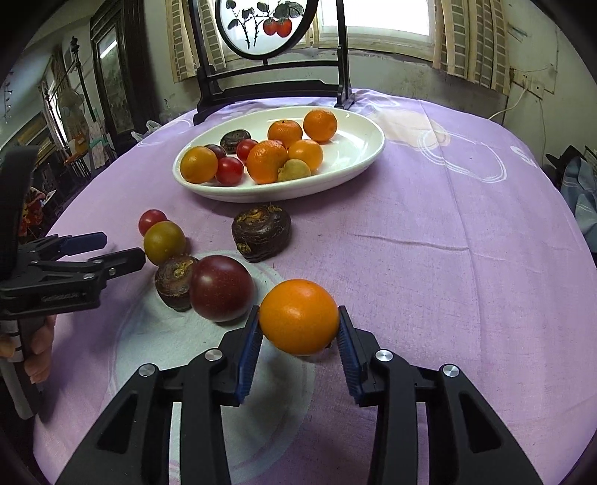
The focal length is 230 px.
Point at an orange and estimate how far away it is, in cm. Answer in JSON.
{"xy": [299, 317], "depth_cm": 9.4}
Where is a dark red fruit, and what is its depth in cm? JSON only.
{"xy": [222, 287], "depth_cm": 11.9}
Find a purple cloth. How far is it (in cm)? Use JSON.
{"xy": [452, 251], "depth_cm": 15.9}
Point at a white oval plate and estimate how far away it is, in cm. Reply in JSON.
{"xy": [359, 140], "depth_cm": 26.6}
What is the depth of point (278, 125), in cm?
25.5
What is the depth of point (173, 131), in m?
0.425
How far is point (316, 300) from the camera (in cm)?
10.0
